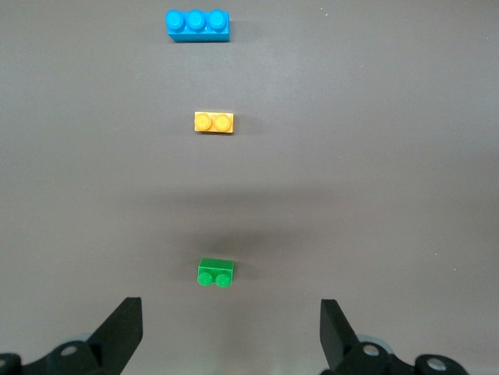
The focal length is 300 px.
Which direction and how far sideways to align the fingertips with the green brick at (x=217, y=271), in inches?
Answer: Should be 2.1 inches to the left.
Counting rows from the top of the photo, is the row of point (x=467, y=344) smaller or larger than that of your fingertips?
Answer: The row number is larger for point (x=467, y=344).
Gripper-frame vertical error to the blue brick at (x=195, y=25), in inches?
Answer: Shift 11.1 inches up.
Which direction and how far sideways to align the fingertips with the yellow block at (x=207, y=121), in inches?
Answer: Should be 2.4 inches to the left.
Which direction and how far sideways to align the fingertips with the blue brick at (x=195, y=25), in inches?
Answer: Should be 2.9 inches to the left.
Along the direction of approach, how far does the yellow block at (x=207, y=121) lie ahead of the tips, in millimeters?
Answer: 334 millimeters forward.
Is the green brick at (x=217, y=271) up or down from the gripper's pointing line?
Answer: You'd move down.
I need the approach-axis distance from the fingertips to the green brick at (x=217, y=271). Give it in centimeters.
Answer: 37.1 centimeters.
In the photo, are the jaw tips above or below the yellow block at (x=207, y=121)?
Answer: In the photo, the jaw tips are below the yellow block at (x=207, y=121).
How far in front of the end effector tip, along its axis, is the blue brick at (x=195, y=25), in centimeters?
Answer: 31.0 centimeters along the approach axis.
